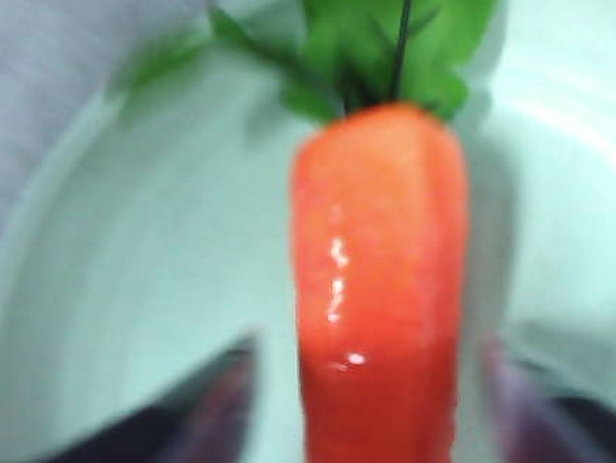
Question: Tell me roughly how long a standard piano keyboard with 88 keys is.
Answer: About 1.2 metres

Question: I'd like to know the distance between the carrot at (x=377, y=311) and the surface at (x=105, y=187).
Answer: 107 millimetres.

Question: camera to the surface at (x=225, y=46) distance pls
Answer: 158 millimetres.

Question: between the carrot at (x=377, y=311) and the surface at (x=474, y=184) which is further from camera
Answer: The surface at (x=474, y=184).

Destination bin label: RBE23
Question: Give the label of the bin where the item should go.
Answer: The item should go in the bin labelled RBE23.

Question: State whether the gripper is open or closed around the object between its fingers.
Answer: The gripper is open, with a gap on each side of the object.

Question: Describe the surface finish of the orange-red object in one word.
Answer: Glossy

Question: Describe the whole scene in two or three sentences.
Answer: A shiny orange-red carrot with green leaves at its top lies on a pale, greenish round plate. Two blurry, dark gripper fingers reach in from the lower left and lower right, on either side of the carrot. A greyish surface shows at the upper left, beyond the edge of the plate.

